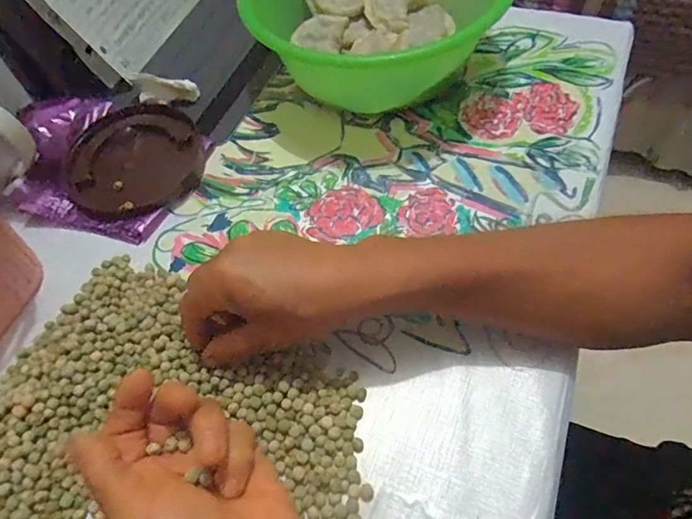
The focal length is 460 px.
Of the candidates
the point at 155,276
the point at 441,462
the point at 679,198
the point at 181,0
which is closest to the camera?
the point at 441,462

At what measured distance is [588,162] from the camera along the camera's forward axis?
38.1 cm

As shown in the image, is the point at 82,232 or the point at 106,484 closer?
the point at 106,484

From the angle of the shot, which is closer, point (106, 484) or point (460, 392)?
point (106, 484)

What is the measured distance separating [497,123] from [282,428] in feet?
1.034

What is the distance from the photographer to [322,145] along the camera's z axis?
16.80 inches

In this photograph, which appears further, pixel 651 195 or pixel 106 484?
pixel 651 195

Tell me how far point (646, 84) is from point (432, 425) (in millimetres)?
921

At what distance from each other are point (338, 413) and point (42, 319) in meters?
0.233

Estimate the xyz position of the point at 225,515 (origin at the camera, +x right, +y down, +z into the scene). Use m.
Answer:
(-0.054, 0.115, 0.208)

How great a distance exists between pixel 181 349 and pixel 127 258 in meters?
0.102

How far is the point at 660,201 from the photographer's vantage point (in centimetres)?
112.7

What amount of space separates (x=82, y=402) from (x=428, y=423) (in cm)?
22.0

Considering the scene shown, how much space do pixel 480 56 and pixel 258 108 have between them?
226 mm

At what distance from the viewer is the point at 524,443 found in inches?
11.02

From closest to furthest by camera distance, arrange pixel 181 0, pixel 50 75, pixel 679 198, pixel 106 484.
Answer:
pixel 106 484
pixel 50 75
pixel 181 0
pixel 679 198

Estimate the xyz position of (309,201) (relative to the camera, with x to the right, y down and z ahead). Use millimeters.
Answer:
(-31, -49, 393)

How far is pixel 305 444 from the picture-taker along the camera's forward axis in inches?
10.92

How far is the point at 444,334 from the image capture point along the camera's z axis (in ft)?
1.041

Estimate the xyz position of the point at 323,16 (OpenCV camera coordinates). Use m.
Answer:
(-0.023, -0.247, 0.472)

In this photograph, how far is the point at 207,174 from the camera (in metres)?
0.416

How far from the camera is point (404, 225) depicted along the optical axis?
36.9 cm

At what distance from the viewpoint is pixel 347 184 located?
398mm
